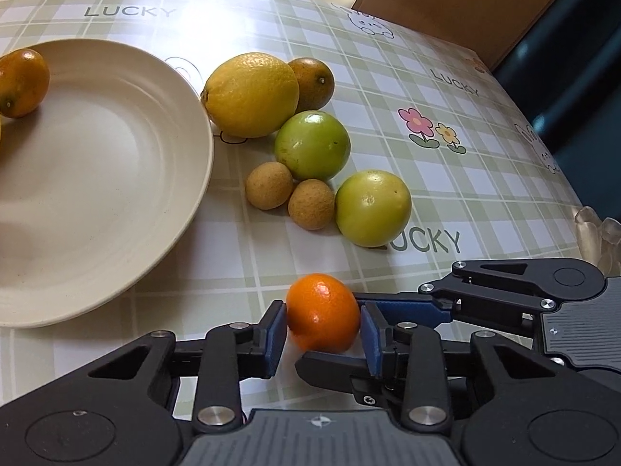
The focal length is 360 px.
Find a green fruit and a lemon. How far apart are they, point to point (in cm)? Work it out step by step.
Green fruit: pixel (311, 144), depth ≈ 20.1 cm
Lemon: pixel (250, 94), depth ≈ 19.2 cm
Offset in the image plane ≈ 4.5 cm
Depth offset = 20.1 - 19.2 = 0.9 cm
Distance = sqrt(offset in the image plane^2 + depth offset^2) = sqrt(4.5^2 + 0.9^2) = 4.6 cm
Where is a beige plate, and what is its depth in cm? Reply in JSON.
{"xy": [98, 181], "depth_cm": 16.7}
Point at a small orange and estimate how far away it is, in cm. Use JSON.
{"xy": [322, 309], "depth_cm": 15.1}
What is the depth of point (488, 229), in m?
0.292
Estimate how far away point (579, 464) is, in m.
0.037
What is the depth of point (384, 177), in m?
0.203
